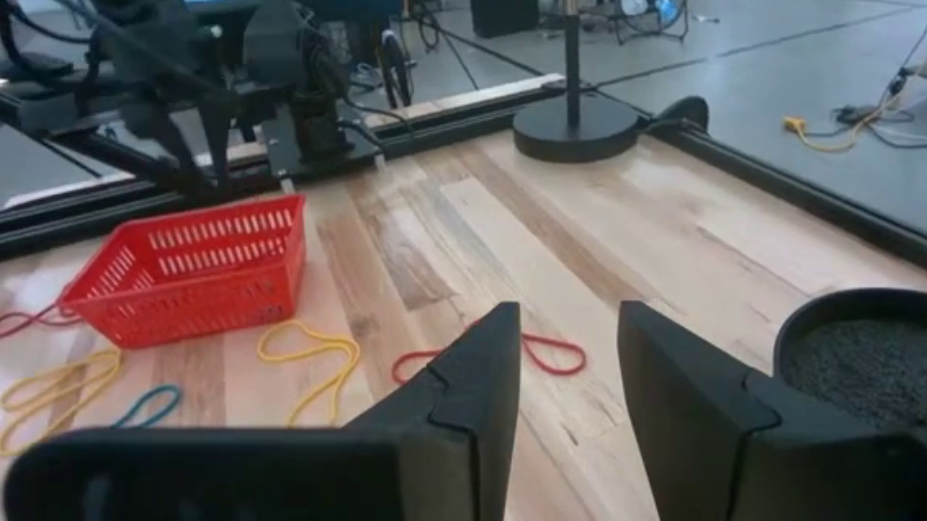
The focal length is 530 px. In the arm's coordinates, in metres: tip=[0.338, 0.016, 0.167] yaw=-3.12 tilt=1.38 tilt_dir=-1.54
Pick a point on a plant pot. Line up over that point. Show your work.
Plant pot: at (868, 340)
Spot straight below the gripper: below the picture
Error right in the picture ≈ 0.137 m
Error up in the picture ≈ 0.089 m
Picture right, in the arm's axes = (cos(yaw), sin(yaw)) = (cos(-3.12), sin(-3.12)) = (-1.000, -0.022)
Picture up, in the arm's axes = (-sin(yaw), cos(yaw)) = (0.022, -1.000)
Move = error right × picture right + error up × picture up = 0.137 × (-1.000, -0.022) + 0.089 × (0.022, -1.000) = (-0.135, -0.092) m
New position = tip + move = (0.338, 0.016) + (-0.135, -0.092) = (0.203, -0.076) m
Length of the move = √((-0.135)² + (-0.092)²) = 0.163 m
Lined up before the move (within 0.02 m)? 0.163 ≥ 0.02, so no
